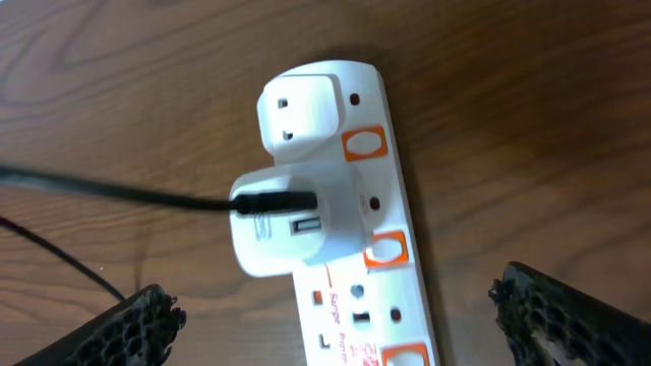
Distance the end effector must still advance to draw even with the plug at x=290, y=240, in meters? 0.048 meters
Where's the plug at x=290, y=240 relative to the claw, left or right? left
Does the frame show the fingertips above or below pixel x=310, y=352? above
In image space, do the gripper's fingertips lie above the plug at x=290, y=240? no
